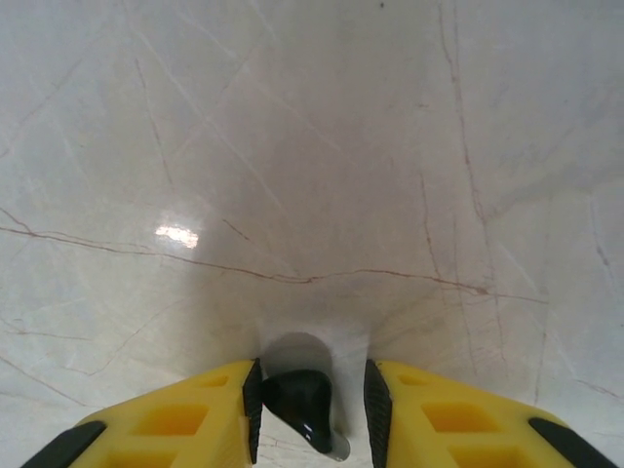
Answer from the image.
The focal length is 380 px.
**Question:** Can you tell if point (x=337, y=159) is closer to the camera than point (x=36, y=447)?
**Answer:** Yes

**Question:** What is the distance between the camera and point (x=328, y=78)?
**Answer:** 0.064 m

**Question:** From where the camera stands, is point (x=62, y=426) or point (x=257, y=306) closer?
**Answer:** Point (x=257, y=306)

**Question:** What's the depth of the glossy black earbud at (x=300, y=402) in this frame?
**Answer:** 0.087 m

